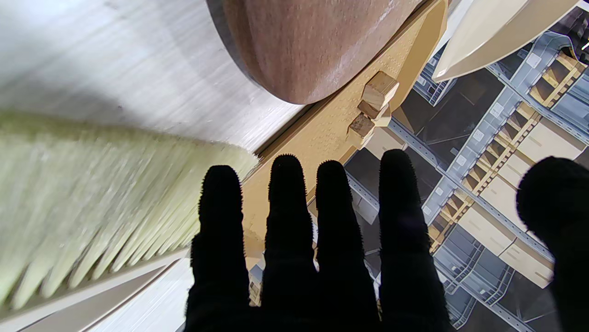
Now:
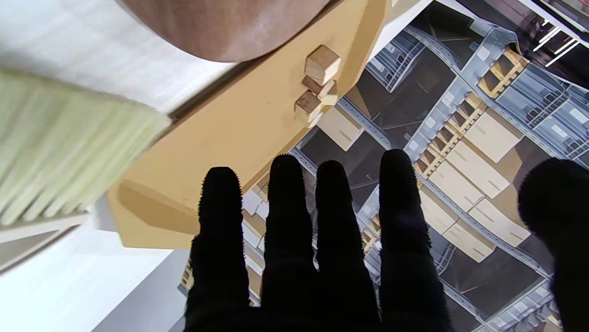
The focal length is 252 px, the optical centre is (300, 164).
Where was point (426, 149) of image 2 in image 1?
[475, 164]
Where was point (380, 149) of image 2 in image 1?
[426, 164]
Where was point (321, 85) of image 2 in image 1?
[378, 110]
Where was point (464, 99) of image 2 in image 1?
[515, 110]
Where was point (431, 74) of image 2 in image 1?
[476, 85]
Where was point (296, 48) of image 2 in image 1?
[358, 77]
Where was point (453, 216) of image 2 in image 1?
[510, 235]
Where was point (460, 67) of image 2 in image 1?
[508, 76]
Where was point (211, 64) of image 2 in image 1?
[292, 104]
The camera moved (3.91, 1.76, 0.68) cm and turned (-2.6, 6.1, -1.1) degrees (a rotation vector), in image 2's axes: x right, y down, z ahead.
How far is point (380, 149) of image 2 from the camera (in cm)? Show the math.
Match in image 1: (426, 164)
Lens distortion: small
Corrected for the turn = (426, 164) rotated by (2.6, -6.1, 1.1) degrees = (394, 155)
Disparity in x = 394 − 380 = 14 px
Pixels from centre = 394 − 300 = 94 px
Depth = (focal length × move right − pixels from centre × move ahead) ÷ disparity = (252 × 3.91 − 94 × 0.68) ÷ 14 = (985.32 − 63.92) ÷ 14 = 921.4 ÷ 14 = 65.8 cm
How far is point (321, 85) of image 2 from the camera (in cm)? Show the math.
Match in image 1: (378, 110)
Lens distortion: small
Corrected for the turn = (378, 110) rotated by (2.6, -6.1, 1.1) degrees = (351, 101)
Disparity in x = 351 − 321 = 30 px
Pixels from centre = 351 − 300 = 51 px
Depth = (focal length × move right − pixels from centre × move ahead) ÷ disparity = (252 × 3.91 − 51 × 0.68) ÷ 30 = (985.32 − 34.68) ÷ 30 = 950.64 ÷ 30 = 31.7 cm
